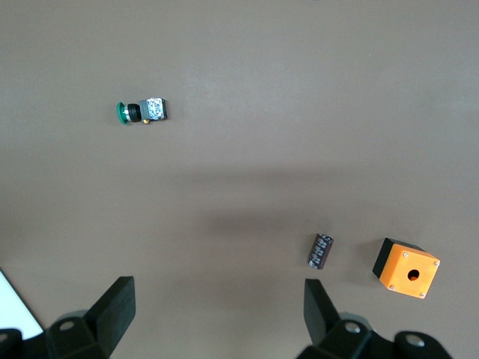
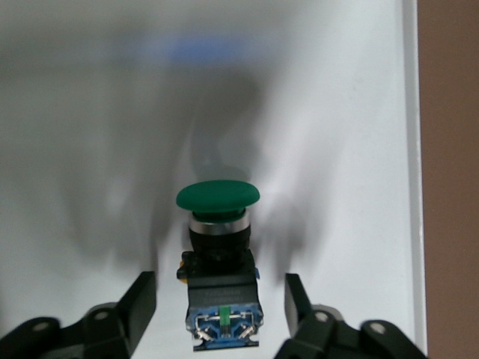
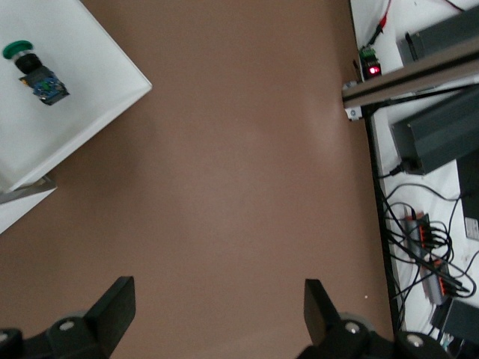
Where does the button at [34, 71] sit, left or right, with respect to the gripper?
Left

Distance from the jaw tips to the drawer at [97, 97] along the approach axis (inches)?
Approximately 11.2 inches

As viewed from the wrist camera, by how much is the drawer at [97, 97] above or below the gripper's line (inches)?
Up 6.0 inches

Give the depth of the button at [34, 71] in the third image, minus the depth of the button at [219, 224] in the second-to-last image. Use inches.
10.0 inches

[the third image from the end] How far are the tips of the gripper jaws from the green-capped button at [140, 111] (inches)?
Approximately 16.3 inches

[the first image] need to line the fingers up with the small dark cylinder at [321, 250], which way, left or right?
Right

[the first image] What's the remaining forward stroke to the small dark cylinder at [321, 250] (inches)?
Approximately 14.2 inches

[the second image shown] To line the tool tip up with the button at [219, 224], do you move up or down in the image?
Up

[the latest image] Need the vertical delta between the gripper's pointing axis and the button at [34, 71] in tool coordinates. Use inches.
Up 7.0 inches

